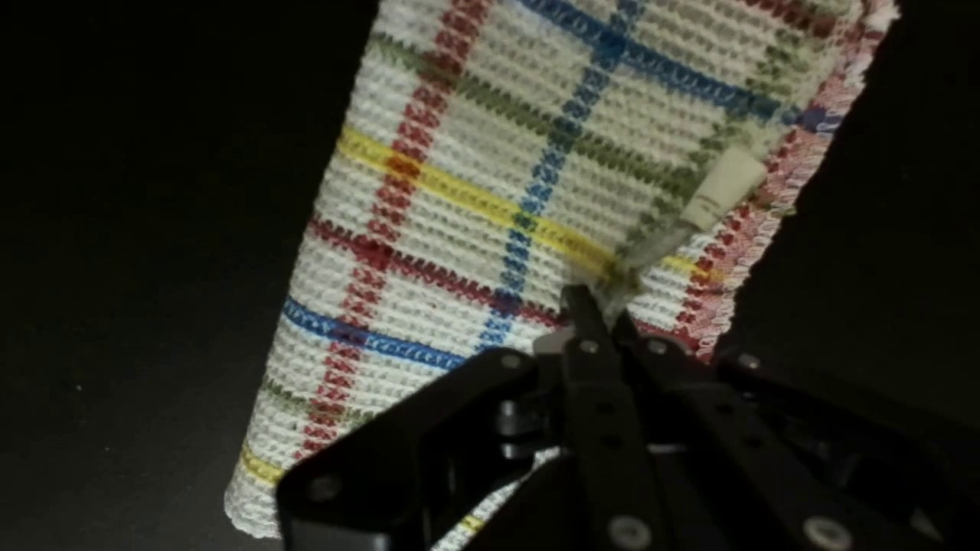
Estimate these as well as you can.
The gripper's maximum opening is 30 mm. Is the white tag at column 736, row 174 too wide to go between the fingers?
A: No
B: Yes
A
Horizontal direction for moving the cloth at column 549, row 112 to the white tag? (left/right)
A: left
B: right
B
